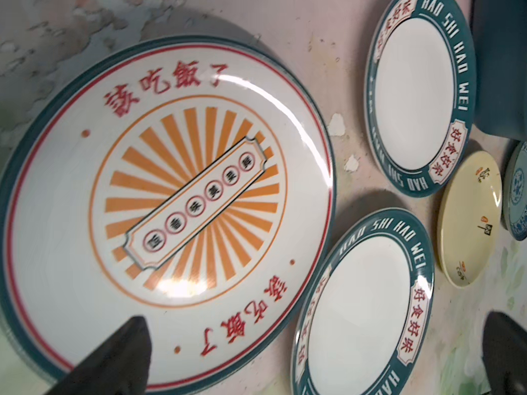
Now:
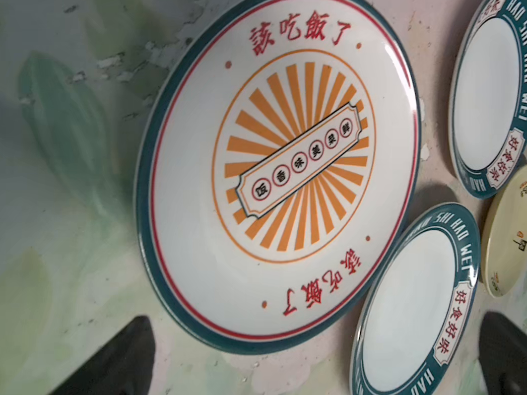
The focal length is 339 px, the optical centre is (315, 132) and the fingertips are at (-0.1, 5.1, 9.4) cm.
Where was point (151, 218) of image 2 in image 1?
[14, 299]
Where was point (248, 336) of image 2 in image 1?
[161, 385]
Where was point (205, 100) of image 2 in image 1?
[64, 172]
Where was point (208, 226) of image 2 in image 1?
[95, 289]
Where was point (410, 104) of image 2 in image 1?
[314, 125]
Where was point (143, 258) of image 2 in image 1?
[11, 339]
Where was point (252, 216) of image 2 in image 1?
[148, 268]
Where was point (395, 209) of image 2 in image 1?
[317, 229]
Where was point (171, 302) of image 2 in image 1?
[54, 373]
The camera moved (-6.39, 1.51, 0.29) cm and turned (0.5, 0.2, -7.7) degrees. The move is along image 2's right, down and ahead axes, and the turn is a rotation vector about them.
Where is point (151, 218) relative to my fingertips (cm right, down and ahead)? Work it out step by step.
Same point in image 1: (14, 299)
Lens distortion: small
Without the rotation = (14, 299) rotated by (-0.5, -0.2, 7.7) degrees = (-9, 261)
Shift in x = -9 − 151 = -160 px
Pixels from centre = -9 − 315 = -324 px
Depth = (focal length × move right − pixels from centre × move ahead) ÷ shift = (339 × (-6.39) − (-324) × 0.29) ÷ (-160) = (-2166.21 − (-93.96)) ÷ (-160) = -2072.25 ÷ (-160) = 13.0 cm
Right of the camera ≈ -6.3 cm
Down from the camera ≈ 3.0 cm
From the fingertips = (right, down, depth) − fingertips = (-6.3, 3.0, 13.0) − (-0.1, 5.1, 9.4) = (-6.2, -2.1, 3.6) cm
Between the fingers? no
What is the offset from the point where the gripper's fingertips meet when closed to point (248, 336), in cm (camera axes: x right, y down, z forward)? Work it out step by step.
Same point in image 1: (161, 385)
Lens distortion: small
Without the rotation = (161, 385) rotated by (-0.5, -0.2, 7.7) degrees = (126, 367)
Shift in x = 126 − 248 = -122 px
Pixels from centre = 126 − 315 = -189 px
Depth = (focal length × move right − pixels from centre × move ahead) ÷ shift = (339 × (-6.39) − (-189) × 0.29) ÷ (-122) = (-2166.21 − (-54.81)) ÷ (-122) = -2111.4 ÷ (-122) = 17.3 cm
Right of the camera ≈ -3.4 cm
Down from the camera ≈ 9.6 cm
From the fingertips = (right, down, depth) − fingertips = (-3.4, 9.6, 17.3) − (-0.1, 5.1, 9.4) = (-3.3, 4.5, 7.9) cm
Between the fingers? no
